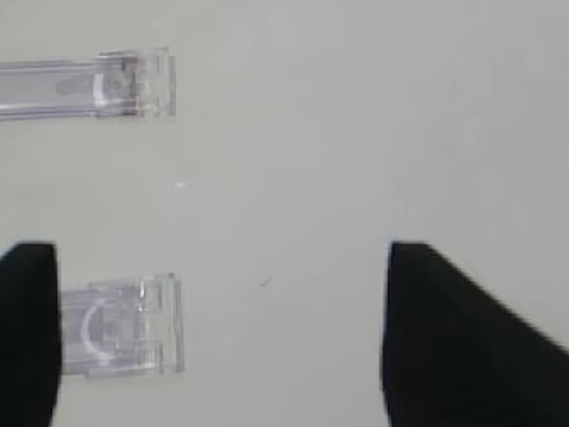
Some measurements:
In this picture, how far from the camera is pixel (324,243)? 363 millimeters
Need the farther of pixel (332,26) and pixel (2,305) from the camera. pixel (332,26)
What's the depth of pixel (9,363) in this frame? 96 millimeters
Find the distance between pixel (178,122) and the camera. 390 millimeters
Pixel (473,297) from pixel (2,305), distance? 56 millimeters
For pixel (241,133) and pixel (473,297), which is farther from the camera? pixel (241,133)
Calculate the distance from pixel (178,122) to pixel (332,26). 102 millimeters
